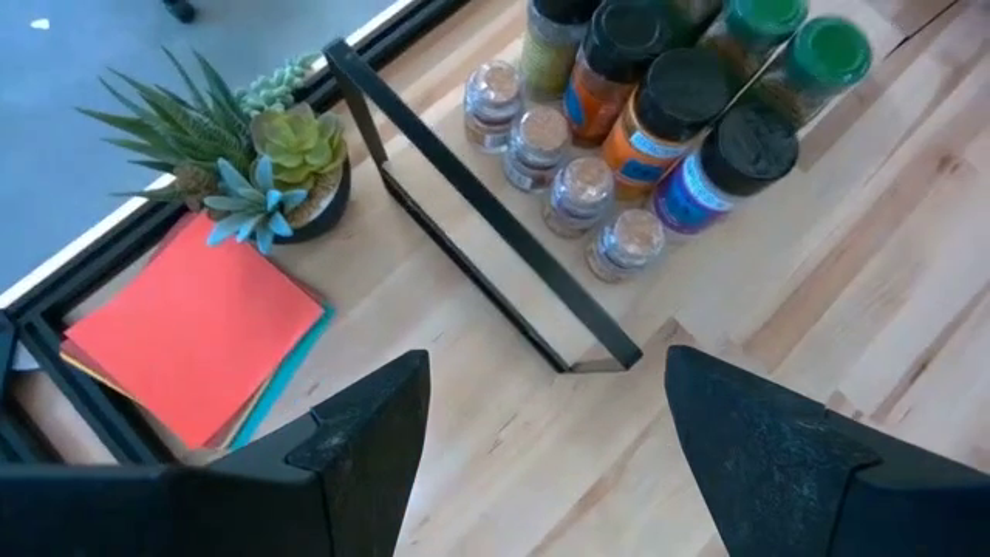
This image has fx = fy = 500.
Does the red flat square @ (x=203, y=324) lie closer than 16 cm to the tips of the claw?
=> no
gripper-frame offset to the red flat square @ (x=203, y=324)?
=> left: 21.9 cm / down: 9.2 cm / forward: 22.4 cm
